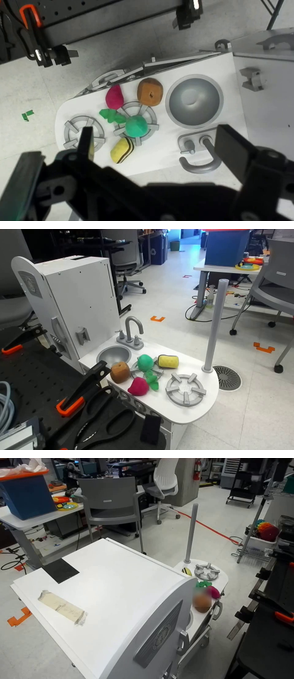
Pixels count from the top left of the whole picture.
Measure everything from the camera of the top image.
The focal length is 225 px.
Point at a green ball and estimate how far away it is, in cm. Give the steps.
Position in the image: (136, 126)
Edge pixels: (124, 126), (148, 125)
Apparent size = √((148 - 124)² + (126 - 125)²) = 24 px
Physical size ≈ 6.7 cm
Distance = focal length × physical size / apparent size = 225 × 6.7 / 24 = 62.8 cm
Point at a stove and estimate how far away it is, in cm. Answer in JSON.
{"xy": [156, 158], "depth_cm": 71.4}
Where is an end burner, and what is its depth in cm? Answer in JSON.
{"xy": [72, 126], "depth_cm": 72.4}
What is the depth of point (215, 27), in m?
1.032
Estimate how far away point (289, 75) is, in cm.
39.3
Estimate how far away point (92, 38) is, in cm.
113.8
